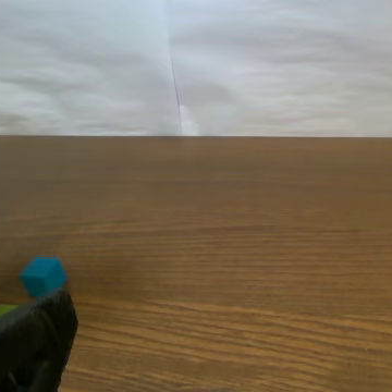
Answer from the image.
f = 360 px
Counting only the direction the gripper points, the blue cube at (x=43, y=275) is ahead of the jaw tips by 17.9 cm.
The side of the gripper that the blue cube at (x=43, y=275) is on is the left.
